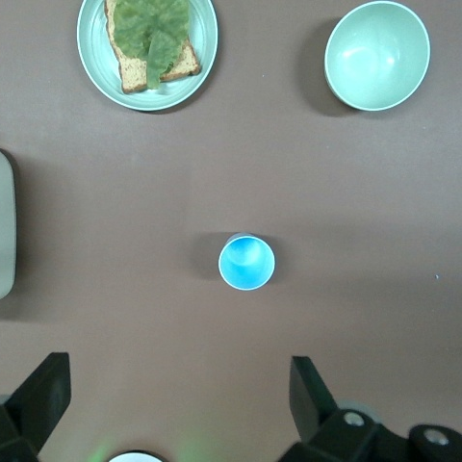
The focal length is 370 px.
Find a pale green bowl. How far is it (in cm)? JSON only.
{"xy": [377, 52], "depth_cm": 52.4}
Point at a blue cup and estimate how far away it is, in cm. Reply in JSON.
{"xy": [246, 262], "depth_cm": 58.6}
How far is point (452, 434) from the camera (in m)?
0.096
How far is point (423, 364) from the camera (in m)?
0.622
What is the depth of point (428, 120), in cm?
54.7
